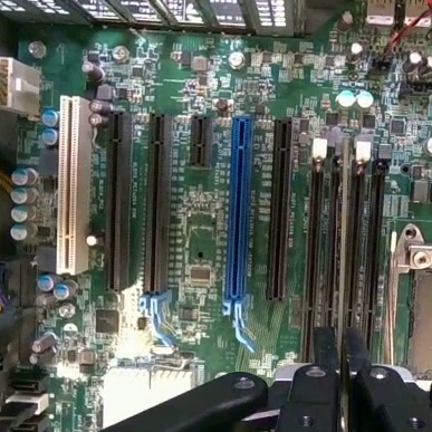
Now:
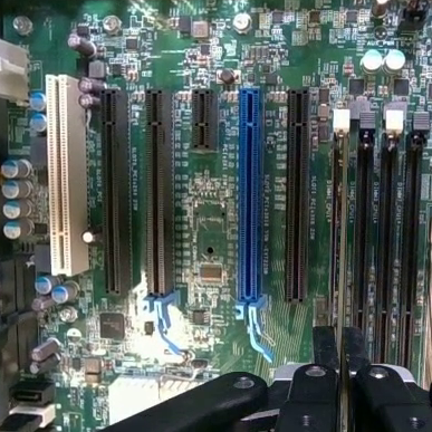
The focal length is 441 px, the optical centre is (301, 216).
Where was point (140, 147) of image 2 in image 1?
[140, 162]
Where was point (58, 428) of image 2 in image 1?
[50, 416]
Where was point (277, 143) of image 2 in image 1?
[263, 164]
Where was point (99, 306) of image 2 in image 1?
[96, 303]
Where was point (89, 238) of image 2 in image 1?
[93, 241]
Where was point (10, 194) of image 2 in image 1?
[19, 200]
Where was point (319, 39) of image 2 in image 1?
[302, 78]
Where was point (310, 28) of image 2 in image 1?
[295, 68]
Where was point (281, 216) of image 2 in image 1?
[265, 226]
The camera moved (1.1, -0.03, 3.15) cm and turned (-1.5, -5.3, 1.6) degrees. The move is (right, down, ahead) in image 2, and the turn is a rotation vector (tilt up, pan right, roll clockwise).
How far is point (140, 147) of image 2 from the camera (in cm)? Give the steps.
Same point in image 1: (140, 162)
Lens distortion: small
Without the rotation = (140, 162) rotated by (1.5, 5.3, -1.6) degrees = (183, 156)
Shift in x = 183 - 140 = 43 px
Pixels from centre = 183 - 301 = -118 px
Depth = (focal length × move right - pixels from centre × move ahead) / shift = (441 × 1.1 - (-118) × 3.15) / 43 = (485.1 - (-371.7)) / 43 = 856.8 / 43 = 19.9 cm
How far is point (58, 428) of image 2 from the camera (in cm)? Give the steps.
Same point in image 1: (50, 416)
Lens distortion: small
Without the rotation = (50, 416) rotated by (1.5, 5.3, -1.6) degrees = (109, 400)
Shift in x = 109 - 58 = 51 px
Pixels from centre = 109 - 301 = -192 px
Depth = (focal length × move right - pixels from centre × move ahead) / shift = (441 × 1.1 - (-192) × 3.15) / 51 = (485.1 - (-604.8)) / 51 = 1089.9 / 51 = 21.4 cm
